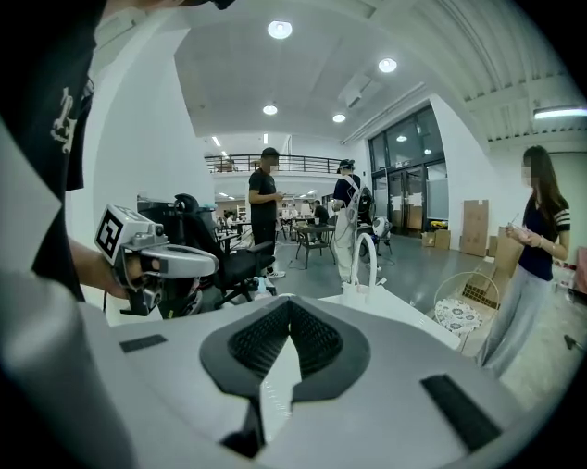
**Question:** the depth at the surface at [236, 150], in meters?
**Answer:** 6.392 meters or so.

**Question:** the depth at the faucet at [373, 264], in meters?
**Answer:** 0.339 meters or so.

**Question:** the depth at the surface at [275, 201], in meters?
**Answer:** 1.626 meters or so.

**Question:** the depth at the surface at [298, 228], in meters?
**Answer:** 2.229 meters or so.

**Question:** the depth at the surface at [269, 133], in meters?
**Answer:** 5.818 meters or so.

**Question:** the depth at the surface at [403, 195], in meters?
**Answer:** 4.368 meters or so.

